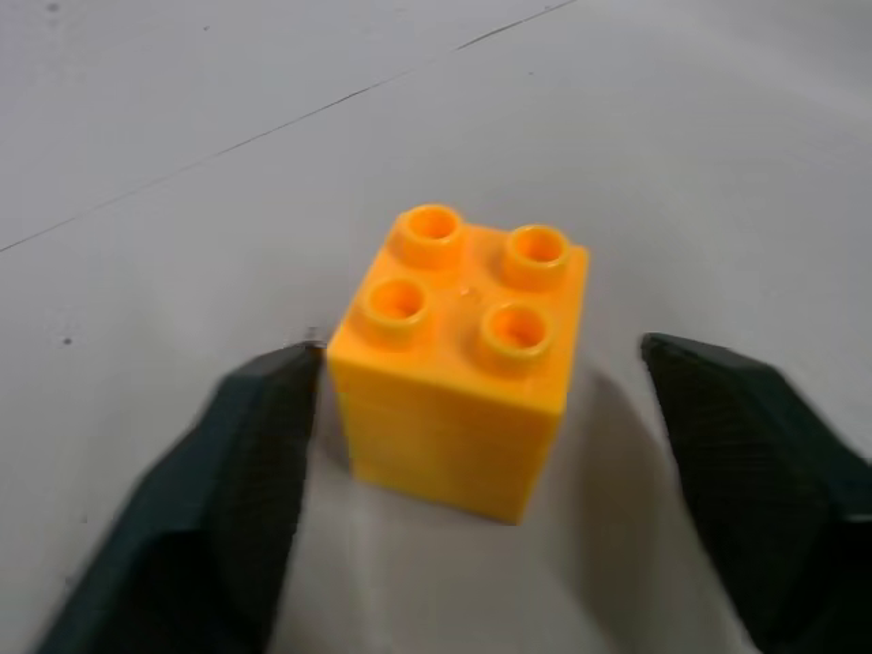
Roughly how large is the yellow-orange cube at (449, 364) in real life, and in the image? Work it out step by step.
True size: about 4.9 cm
Endpoints: (412, 495), (488, 229)
Size in the image = sqrt((488 - 412)^2 + (495 - 229)^2) = 277 px
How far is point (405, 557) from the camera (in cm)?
9.6
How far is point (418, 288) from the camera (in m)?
0.08
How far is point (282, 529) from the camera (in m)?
0.08
